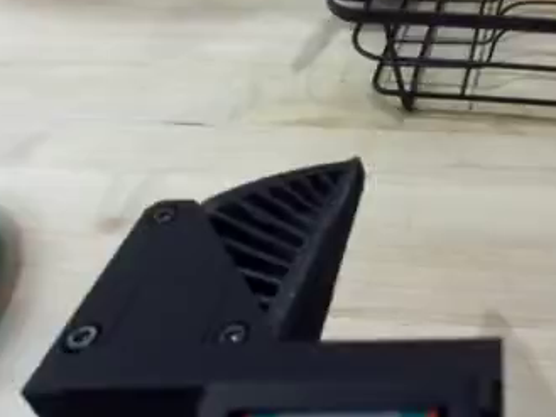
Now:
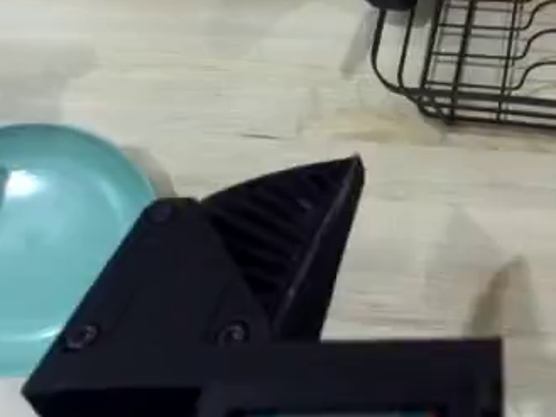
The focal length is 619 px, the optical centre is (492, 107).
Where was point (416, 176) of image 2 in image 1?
[366, 159]
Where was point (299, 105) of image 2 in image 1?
[237, 96]
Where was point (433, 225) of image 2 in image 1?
[382, 207]
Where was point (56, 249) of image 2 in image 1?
out of view
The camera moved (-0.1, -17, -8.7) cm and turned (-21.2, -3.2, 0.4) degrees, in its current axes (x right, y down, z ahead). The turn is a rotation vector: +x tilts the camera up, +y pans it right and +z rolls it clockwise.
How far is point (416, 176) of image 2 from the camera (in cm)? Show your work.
Match in image 1: (366, 159)
Lens distortion: small
Corrected for the turn = (366, 159) rotated by (21.2, 3.2, -0.4) degrees = (397, -74)
Shift in y = -74 - 176 = -250 px
Pixels from centre = -74 - 107 = -181 px
Depth = (focal length * move down - pixels from centre * move ahead) / shift = (619 * (-17) - (-181) * (-8.7)) / (-250) = (-10523 - 1574.7) / (-250) = -12097.7 / (-250) = 48.4 cm
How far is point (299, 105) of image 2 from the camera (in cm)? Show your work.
Match in image 1: (237, 96)
Lens distortion: small
Corrected for the turn = (237, 96) rotated by (21.2, 3.2, -0.4) degrees = (258, -141)
Shift in y = -141 - 105 = -246 px
Pixels from centre = -141 - 107 = -248 px
Depth = (focal length * move down - pixels from centre * move ahead) / shift = (619 * (-17) - (-248) * (-8.7)) / (-246) = (-10523 - 2157.6) / (-246) = -12680.6 / (-246) = 51.5 cm
